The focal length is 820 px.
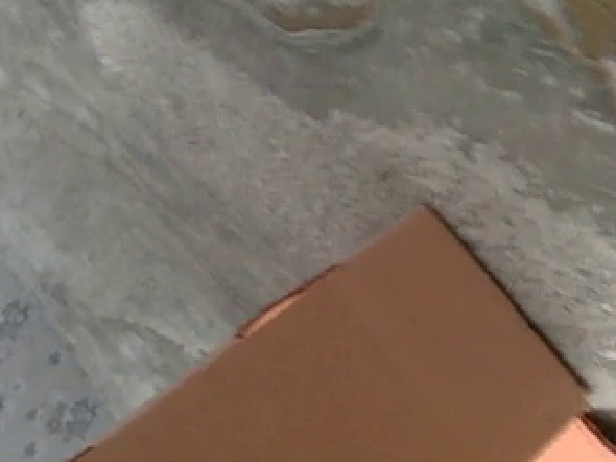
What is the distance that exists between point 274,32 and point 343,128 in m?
0.020

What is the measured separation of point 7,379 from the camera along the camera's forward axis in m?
0.764

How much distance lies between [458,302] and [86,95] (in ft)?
0.532

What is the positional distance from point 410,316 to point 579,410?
0.031 m

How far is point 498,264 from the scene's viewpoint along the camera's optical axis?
12.7cm

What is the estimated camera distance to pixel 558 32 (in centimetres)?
9.1

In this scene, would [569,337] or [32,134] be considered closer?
[569,337]

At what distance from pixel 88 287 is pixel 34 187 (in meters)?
0.072

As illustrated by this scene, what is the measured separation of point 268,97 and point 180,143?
0.058 meters

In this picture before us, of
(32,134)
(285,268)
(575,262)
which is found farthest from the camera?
(32,134)

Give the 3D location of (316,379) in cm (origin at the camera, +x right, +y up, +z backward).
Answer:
(0.1, -2.1, -11.7)

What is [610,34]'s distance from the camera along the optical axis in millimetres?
86

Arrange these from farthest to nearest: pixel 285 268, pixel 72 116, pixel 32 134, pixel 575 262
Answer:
pixel 32 134 → pixel 72 116 → pixel 285 268 → pixel 575 262

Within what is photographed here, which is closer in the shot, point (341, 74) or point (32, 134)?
point (341, 74)

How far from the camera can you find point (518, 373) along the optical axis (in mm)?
126

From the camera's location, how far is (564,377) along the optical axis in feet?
0.419

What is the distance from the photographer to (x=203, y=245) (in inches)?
9.54

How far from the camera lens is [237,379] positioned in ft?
0.374

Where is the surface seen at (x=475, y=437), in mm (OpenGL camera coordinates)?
(24, -30, -120)

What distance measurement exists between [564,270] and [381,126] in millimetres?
37

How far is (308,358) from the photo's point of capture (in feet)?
0.385

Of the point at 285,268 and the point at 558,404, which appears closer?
the point at 558,404

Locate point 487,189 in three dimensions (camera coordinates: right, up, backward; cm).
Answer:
(2.6, 0.6, -11.8)
